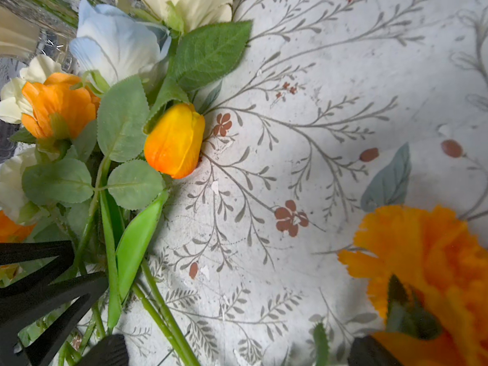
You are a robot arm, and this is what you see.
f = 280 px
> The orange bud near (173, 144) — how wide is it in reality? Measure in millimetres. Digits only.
31
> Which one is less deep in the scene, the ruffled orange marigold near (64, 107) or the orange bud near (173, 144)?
orange bud
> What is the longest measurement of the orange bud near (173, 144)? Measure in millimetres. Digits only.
44
